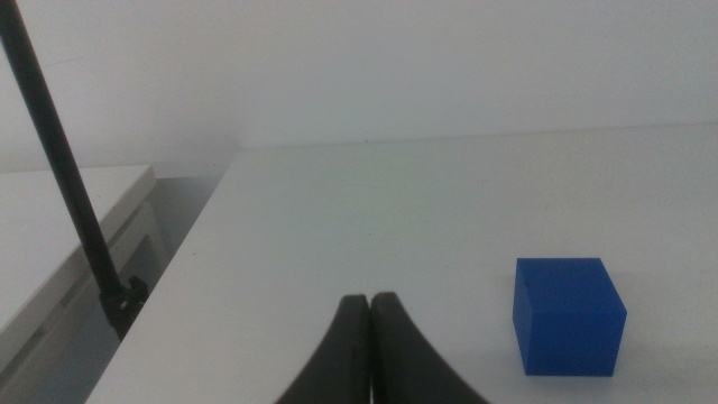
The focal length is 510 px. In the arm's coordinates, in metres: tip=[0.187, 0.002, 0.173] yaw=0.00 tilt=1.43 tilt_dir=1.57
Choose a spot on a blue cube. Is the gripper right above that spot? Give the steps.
Blue cube: at (569, 314)
Going straight down, the gripper lands: below the picture
Offset right in the picture ≈ 0.105 m
Offset up in the picture ≈ 0.126 m
Picture right, in the arm's axes = (cos(yaw), sin(yaw)) = (cos(0.00), sin(0.00)) = (1.000, 0.000)
Picture up, in the arm's axes = (-sin(yaw), cos(yaw)) = (0.000, 1.000)
Move = offset right × picture right + offset up × picture up = 0.105 × (1.000, 0.000) + 0.126 × (0.000, 1.000) = (0.105, 0.126) m
New position = tip + move = (0.187, 0.002) + (0.105, 0.126) = (0.292, 0.128) m
Distance to move = √(0.105² + 0.126²) = 0.164 m
Lined up (within 0.02 m)? 0.164 ≥ 0.02, so no
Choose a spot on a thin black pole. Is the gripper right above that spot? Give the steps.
Thin black pole: at (67, 181)
Going straight down, the gripper lands: below the picture
Offset right in the picture ≈ -0.241 m
Offset up in the picture ≈ 0.279 m
Picture right, in the arm's axes = (cos(yaw), sin(yaw)) = (cos(0.00), sin(0.00)) = (1.000, 0.000)
Picture up, in the arm's axes = (-sin(yaw), cos(yaw)) = (0.000, 1.000)
Move = offset right × picture right + offset up × picture up = -0.241 × (1.000, 0.000) + 0.279 × (0.000, 1.000) = (-0.241, 0.279) m
New position = tip + move = (0.187, 0.002) + (-0.241, 0.279) = (-0.054, 0.281) m
Distance to move = √((-0.241)² + 0.279²) = 0.369 m
Lined up (within 0.02 m)? 0.369 ≥ 0.02, so no
